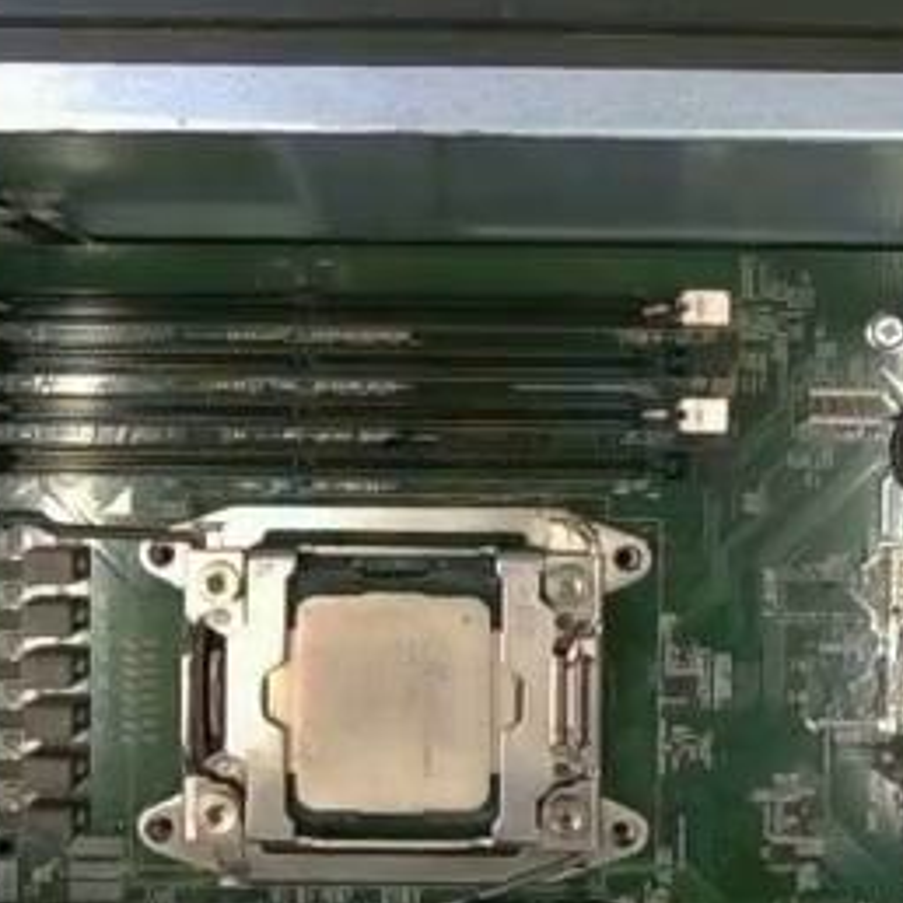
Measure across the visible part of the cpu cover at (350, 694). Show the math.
Actual size ≈ 8.4 cm
Opposite edges: (185, 692), (608, 698)
Apparent size = √((608 − 185)² + (698 − 692)²) = 423 px
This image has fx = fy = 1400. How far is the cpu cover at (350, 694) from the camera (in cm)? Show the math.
Depth = focal length × actual size ÷ apparent size = 1400 × 8.4 ÷ 423 = 27.8 cm
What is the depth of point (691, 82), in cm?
13.3
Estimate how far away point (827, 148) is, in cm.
13.8
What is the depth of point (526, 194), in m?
0.233
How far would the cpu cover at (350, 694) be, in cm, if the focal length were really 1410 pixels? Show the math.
Depth = focal length × actual size ÷ apparent size = 1410 × 8.4 ÷ 423 = 28.0 cm
